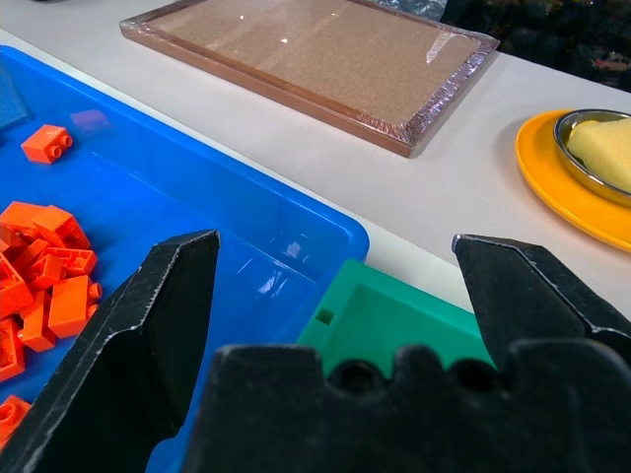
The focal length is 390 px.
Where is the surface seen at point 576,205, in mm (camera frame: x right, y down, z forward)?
(210, -24, 304)

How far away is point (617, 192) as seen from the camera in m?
0.292

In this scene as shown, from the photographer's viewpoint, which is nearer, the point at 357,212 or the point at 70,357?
the point at 70,357

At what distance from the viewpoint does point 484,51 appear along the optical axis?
47.3cm

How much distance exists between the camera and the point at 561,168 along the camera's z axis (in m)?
0.332

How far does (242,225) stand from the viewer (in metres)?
0.258

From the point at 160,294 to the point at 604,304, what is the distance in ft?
0.238

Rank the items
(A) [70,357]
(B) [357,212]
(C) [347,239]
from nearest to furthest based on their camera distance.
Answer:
(A) [70,357]
(C) [347,239]
(B) [357,212]

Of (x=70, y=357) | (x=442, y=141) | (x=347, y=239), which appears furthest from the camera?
(x=442, y=141)

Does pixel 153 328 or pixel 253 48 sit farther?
pixel 253 48

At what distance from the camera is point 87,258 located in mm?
238

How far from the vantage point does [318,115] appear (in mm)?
384

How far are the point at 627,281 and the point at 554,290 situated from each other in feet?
0.933

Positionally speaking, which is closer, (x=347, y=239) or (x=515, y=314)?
(x=515, y=314)

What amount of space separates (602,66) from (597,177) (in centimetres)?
52.8

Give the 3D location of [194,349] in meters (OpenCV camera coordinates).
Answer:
(-0.023, 0.022, 0.077)

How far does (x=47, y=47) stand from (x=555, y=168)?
0.540 metres

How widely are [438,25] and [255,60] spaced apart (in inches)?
11.01

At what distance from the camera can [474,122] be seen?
0.404 meters

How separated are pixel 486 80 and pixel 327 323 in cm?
43.2

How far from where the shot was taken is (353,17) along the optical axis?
53.3cm

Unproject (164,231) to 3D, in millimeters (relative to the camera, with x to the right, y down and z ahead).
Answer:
(-101, -3, 270)

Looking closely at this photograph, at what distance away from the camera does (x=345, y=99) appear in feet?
1.273
